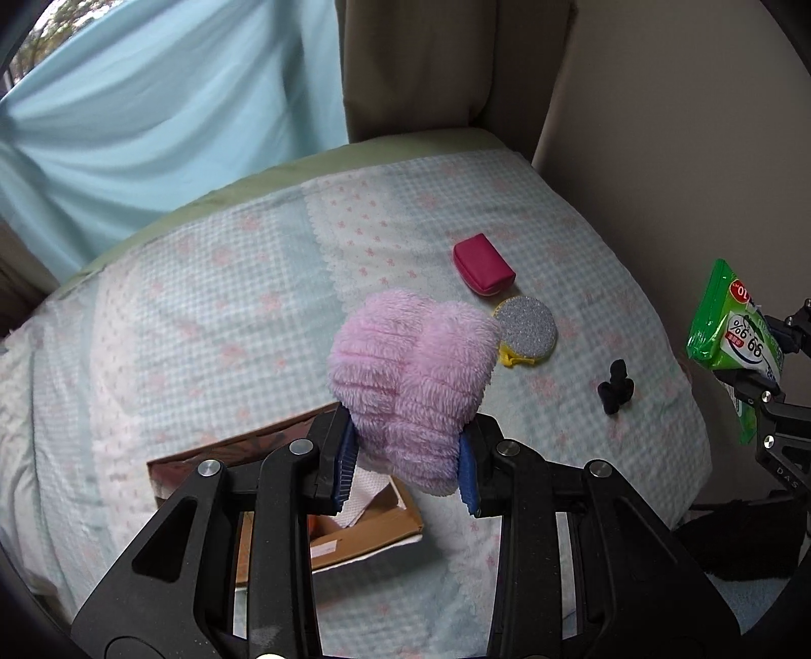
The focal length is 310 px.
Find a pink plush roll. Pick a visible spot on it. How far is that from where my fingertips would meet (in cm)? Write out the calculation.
Where the fingertips would meet: pixel (405, 392), depth ≈ 13.1 cm
Pink plush roll: pixel (412, 362), depth ≈ 9.0 cm
Ahead = object depth - fingertip depth = 9.0 - 13.1 = -4.1 cm
Right of the fingertips ≈ 0.2 cm
Down from the fingertips ≈ -2.0 cm
Straight-line distance = √(ahead² + right² + down²) = √((-4.1)² + 0.2² + (-2.0)²) = 4.6 cm
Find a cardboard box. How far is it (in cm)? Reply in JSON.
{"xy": [390, 522], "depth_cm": 29.5}
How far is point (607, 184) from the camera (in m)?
0.635
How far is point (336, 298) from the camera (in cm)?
49.0
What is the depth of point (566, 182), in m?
0.770
